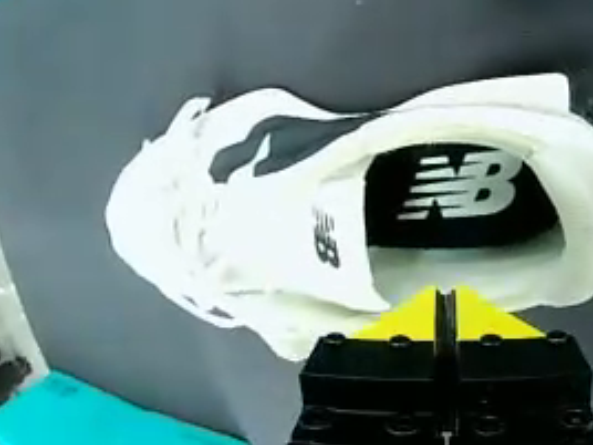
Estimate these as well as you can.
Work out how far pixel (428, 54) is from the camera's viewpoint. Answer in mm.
It's about 216 millimeters away.

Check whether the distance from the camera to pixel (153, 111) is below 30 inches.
Yes.

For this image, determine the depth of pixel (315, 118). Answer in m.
Depth: 0.236 meters.

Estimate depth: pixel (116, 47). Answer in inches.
It's roughly 12.2 inches from the lens.

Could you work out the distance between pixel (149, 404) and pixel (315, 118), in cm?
Close to 36.0 centimeters.

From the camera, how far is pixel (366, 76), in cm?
It's 23.4 centimeters away.

